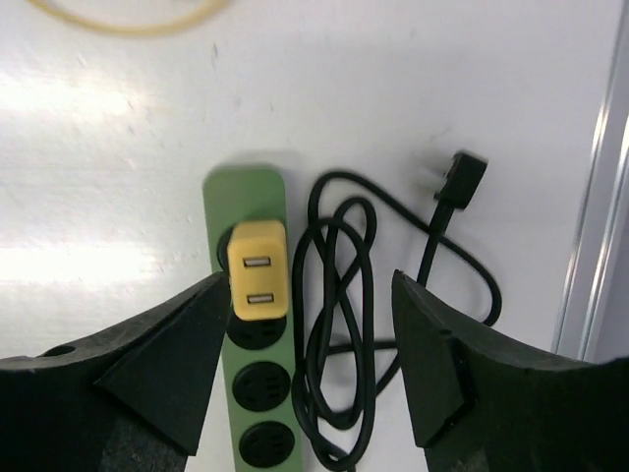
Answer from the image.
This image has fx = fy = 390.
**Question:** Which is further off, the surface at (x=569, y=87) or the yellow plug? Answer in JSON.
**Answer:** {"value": "surface at (x=569, y=87)"}

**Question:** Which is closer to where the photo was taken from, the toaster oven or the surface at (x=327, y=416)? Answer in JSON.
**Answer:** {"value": null}

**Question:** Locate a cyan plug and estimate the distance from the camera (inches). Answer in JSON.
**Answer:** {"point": null, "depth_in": null}

